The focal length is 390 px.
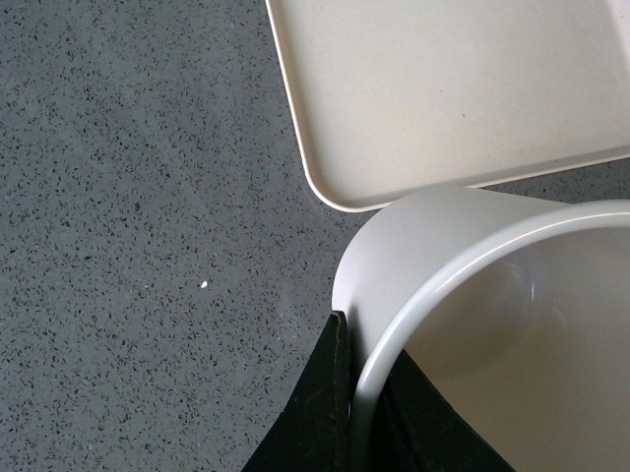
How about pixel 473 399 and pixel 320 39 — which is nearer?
pixel 473 399

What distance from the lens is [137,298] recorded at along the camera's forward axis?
24.8 centimetres

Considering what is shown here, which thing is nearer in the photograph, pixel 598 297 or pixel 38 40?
pixel 598 297

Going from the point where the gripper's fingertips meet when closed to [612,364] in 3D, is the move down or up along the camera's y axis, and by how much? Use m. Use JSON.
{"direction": "down", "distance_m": 0.018}

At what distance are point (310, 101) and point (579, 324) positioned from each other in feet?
0.72

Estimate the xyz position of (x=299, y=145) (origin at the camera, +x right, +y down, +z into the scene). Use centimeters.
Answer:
(-1.0, -6.6, 26.6)

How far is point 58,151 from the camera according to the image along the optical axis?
0.839ft

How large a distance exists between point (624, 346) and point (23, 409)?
298mm

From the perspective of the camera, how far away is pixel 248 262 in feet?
0.86

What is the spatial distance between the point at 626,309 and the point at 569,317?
22mm

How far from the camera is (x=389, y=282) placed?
0.279 ft

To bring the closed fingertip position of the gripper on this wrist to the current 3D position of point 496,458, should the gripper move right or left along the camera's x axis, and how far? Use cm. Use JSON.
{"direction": "right", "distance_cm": 1.9}

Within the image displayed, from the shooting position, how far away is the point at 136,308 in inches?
9.74

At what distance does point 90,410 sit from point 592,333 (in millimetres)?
262

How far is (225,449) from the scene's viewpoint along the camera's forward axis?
0.799 ft

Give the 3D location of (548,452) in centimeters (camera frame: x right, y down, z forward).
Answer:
(7.6, 6.9, 12.6)

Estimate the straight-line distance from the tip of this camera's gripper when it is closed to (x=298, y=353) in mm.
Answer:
166

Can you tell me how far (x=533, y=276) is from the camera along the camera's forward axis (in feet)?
0.50

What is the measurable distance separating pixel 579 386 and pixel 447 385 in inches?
1.77

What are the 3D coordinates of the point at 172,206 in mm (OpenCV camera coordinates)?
(-94, -23, 260)

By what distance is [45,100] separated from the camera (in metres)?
0.26

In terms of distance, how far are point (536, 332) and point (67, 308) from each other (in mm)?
256

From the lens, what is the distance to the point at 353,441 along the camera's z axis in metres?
0.07

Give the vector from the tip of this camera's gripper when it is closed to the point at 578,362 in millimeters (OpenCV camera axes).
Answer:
(83, 20, 34)

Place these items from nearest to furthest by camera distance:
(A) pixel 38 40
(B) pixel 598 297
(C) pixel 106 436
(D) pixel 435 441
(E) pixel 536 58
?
(D) pixel 435 441 → (B) pixel 598 297 → (C) pixel 106 436 → (A) pixel 38 40 → (E) pixel 536 58

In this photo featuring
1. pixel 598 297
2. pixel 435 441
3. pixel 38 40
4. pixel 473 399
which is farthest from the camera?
pixel 38 40

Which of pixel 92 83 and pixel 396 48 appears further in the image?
pixel 396 48
